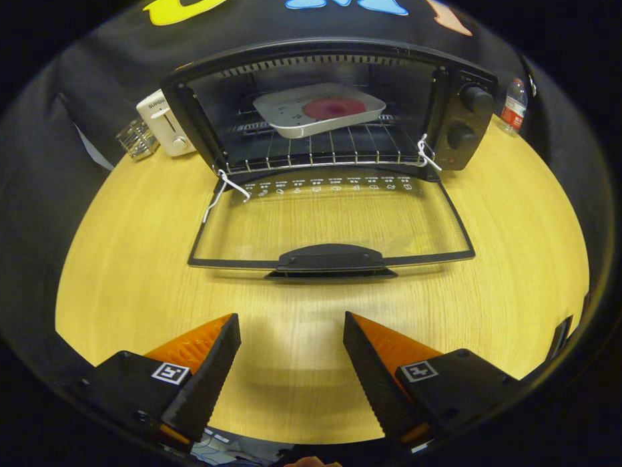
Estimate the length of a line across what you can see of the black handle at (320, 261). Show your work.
Physical size ≈ 8.0 cm
Edges: (277, 262), (383, 260)
Apparent size = √((383 - 277)² + (262 - 260)²) = 106 px
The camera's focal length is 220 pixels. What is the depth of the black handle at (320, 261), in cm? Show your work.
Distance = focal length × physical size / apparent size = 220 × 8.0 / 106 = 16.6 cm
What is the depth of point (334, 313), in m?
0.16
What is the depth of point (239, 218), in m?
0.25
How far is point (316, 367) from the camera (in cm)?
13.6
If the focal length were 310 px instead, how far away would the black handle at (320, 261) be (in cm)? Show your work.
Distance = focal length × physical size / apparent size = 310 × 8.0 / 106 = 23.4 cm
